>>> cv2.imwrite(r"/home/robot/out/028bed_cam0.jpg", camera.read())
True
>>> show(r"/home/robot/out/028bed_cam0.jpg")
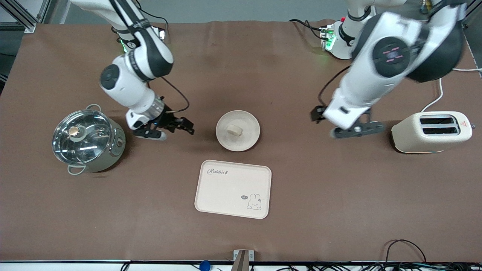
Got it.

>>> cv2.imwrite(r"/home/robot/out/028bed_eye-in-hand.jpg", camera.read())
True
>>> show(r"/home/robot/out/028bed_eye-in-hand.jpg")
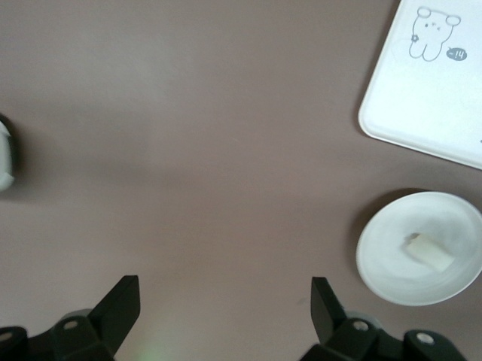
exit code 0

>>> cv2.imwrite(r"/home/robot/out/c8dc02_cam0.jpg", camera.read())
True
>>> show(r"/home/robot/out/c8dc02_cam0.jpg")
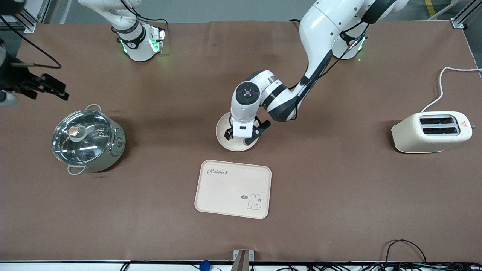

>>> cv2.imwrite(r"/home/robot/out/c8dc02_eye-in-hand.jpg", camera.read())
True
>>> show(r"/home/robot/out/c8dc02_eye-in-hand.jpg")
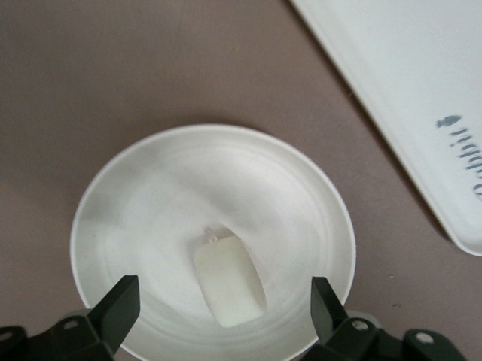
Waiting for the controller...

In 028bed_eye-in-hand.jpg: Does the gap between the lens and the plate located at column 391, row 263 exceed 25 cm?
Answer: Yes.
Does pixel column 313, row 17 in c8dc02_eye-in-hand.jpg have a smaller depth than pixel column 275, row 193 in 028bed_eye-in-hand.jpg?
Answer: Yes.
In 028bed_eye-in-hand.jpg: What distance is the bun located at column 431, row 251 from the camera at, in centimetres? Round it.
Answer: 45 cm.
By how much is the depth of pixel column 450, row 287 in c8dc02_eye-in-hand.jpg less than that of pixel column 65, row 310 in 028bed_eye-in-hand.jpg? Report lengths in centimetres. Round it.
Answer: 34 cm.
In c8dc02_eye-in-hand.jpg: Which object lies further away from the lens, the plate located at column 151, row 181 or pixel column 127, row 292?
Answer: The plate located at column 151, row 181.
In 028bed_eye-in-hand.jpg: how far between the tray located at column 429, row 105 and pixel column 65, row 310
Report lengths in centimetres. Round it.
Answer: 75 cm.
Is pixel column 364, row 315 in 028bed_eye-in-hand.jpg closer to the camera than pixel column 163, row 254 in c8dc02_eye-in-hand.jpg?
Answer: No.
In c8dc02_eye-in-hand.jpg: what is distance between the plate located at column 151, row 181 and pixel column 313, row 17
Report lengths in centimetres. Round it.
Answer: 15 cm.
